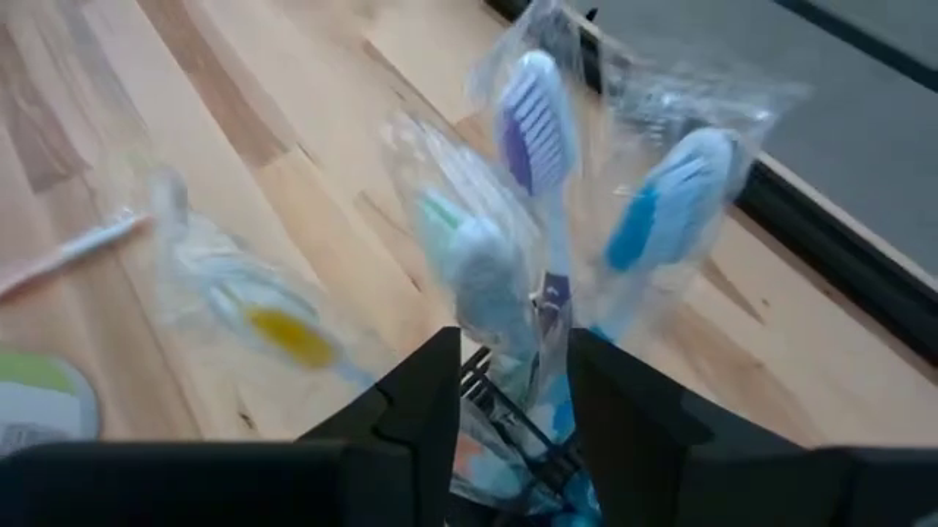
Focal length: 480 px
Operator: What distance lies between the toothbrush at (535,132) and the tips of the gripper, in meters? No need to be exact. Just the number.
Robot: 0.05
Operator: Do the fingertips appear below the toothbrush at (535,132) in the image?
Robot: yes
